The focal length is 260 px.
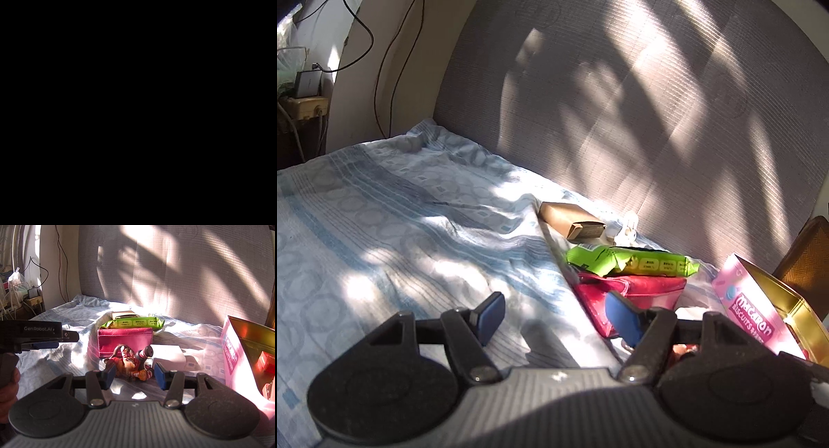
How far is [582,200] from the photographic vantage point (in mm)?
432

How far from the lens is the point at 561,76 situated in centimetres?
36.2

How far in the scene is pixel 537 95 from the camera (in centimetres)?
38.2

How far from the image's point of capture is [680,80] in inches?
12.76

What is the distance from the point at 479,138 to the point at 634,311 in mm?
430

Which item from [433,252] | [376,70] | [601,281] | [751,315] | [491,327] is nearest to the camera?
[491,327]

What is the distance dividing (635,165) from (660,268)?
0.23 m

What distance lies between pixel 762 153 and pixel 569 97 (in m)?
0.36

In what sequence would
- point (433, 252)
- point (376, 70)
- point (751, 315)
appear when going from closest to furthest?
point (433, 252) < point (751, 315) < point (376, 70)

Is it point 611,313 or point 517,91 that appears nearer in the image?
point 611,313

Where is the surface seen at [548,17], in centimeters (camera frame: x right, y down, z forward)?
(-1.9, -36.8, 31.2)

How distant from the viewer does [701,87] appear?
0.32 metres

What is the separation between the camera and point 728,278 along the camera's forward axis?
0.38 m

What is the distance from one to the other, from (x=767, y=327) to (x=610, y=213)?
0.32m

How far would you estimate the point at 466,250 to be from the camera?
220 millimetres

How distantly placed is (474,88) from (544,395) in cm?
47.7

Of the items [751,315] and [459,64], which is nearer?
[751,315]

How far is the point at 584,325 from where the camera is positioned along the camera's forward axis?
7.30 inches

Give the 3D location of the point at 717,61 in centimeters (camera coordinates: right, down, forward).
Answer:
(26.2, -29.1, 28.8)

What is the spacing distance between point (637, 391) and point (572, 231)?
26.6 cm

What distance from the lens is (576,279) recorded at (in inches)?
10.23

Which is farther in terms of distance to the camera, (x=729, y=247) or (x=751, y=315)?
(x=729, y=247)

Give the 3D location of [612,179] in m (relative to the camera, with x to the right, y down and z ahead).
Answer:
(0.090, -0.099, 0.426)
